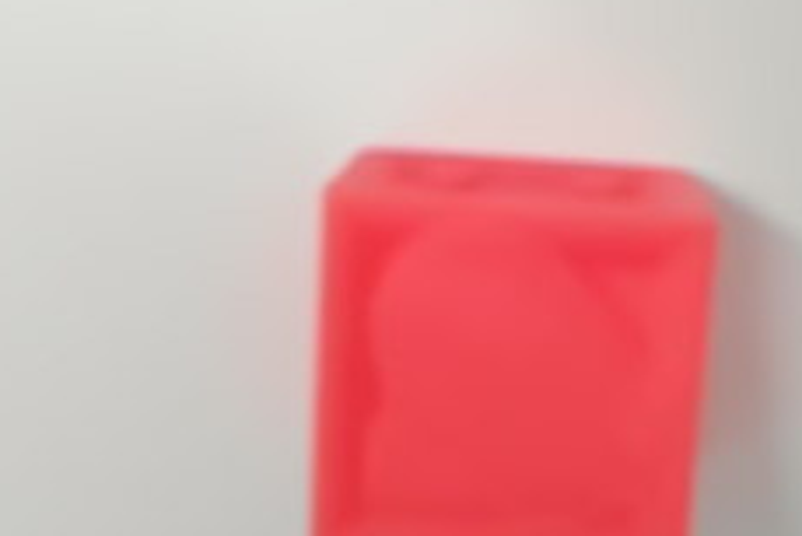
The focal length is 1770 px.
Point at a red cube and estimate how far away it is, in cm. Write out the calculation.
Location: (509, 299)
Opposite edges: (324, 352), (702, 376)
Size in pixels = sqrt((702 - 324)^2 + (376 - 352)^2) = 379 px
Physical size ≈ 5.2 cm
Depth = focal length * physical size / size in pixels = 1770 * 5.2 / 379 = 24.3 cm
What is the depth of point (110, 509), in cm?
30.5
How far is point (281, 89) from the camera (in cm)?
28.5
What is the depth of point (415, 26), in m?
0.28
